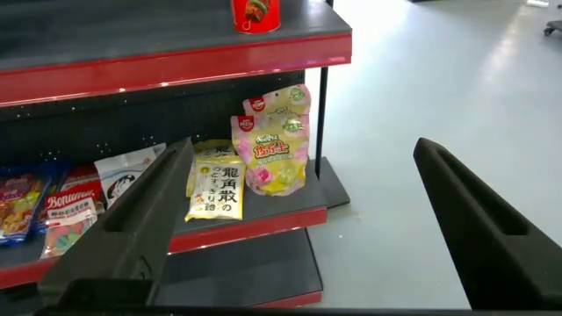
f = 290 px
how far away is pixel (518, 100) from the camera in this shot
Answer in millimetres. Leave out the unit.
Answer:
1901
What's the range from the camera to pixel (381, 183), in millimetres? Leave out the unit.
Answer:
1403
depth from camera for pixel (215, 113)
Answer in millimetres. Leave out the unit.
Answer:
789
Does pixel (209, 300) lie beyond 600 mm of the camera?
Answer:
yep
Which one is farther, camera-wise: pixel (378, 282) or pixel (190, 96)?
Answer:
pixel (378, 282)
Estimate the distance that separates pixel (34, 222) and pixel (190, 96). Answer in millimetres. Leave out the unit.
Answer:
458
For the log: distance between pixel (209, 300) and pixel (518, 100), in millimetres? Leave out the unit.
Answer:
2209
